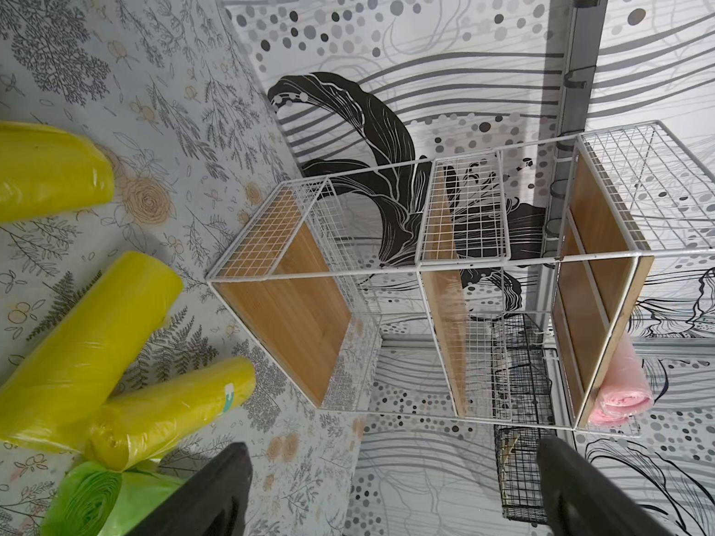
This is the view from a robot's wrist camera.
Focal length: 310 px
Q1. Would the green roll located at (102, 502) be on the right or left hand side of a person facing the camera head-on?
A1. right

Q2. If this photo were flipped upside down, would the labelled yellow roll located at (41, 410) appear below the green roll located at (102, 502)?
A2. yes

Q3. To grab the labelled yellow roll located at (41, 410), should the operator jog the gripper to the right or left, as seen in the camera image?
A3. left

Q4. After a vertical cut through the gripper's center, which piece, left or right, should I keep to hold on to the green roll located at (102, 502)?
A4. left

